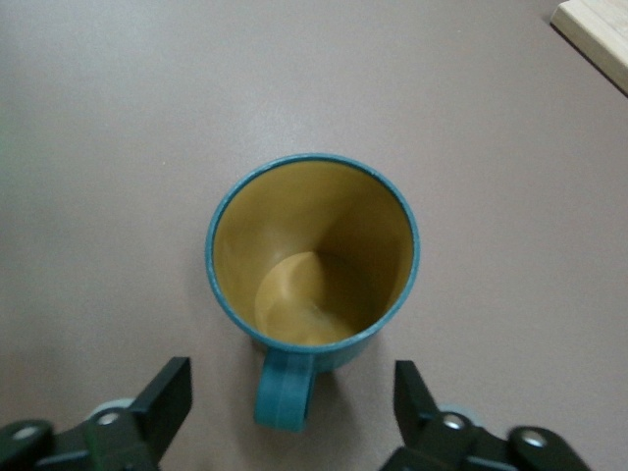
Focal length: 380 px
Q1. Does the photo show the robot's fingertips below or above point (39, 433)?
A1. Above

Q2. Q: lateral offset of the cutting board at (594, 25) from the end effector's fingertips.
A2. Right: 24.8 cm

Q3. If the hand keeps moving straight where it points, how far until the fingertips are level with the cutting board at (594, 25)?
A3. Roughly 18.2 cm

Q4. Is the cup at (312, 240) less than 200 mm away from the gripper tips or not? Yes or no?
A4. Yes

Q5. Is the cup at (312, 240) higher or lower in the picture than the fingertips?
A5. Higher

